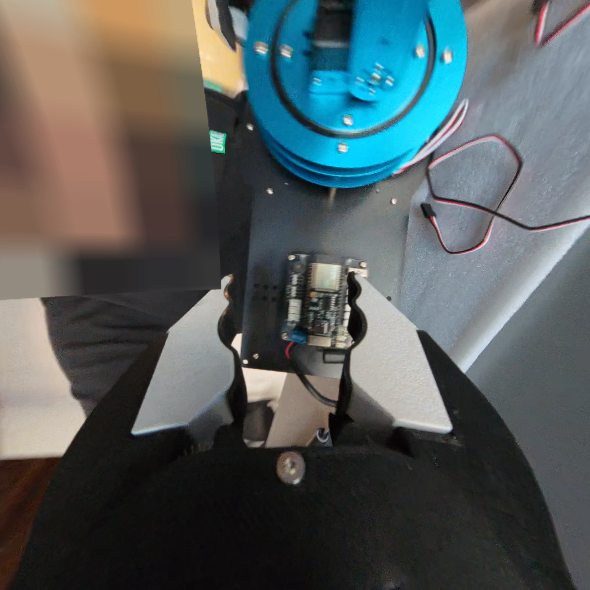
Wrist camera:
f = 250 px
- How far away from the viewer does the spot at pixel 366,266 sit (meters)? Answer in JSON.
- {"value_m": 0.207}
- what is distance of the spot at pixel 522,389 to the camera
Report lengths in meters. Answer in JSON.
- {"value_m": 0.123}
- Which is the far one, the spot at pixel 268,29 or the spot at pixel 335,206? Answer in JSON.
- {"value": "spot at pixel 335,206"}
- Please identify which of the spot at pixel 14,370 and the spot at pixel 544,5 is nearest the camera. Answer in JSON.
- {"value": "spot at pixel 544,5"}
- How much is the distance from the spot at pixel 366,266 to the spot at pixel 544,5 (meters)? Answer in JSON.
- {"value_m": 0.167}
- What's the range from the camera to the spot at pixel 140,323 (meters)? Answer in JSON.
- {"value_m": 0.294}
